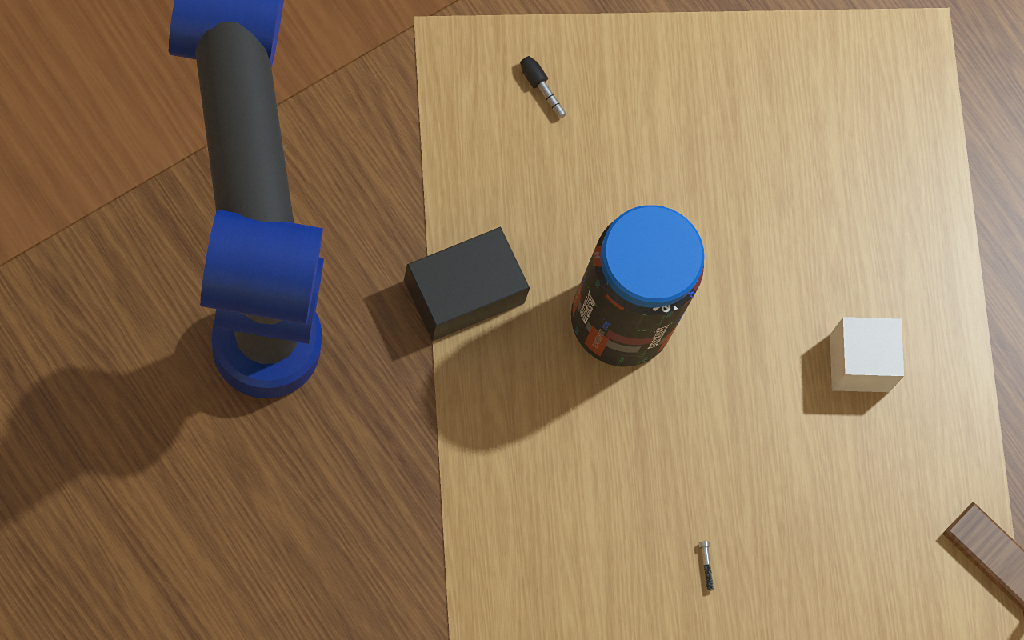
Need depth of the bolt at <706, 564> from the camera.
1.77 metres.
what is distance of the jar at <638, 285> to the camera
1.68 metres.
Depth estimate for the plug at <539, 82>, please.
1.86 metres.
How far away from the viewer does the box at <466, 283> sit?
1.78 metres.
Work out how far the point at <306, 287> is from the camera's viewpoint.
1.47 metres.
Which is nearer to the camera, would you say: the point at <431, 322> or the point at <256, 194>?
The point at <256, 194>.
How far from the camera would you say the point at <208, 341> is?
1.79 metres.
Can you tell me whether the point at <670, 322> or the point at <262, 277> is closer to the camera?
The point at <262, 277>.
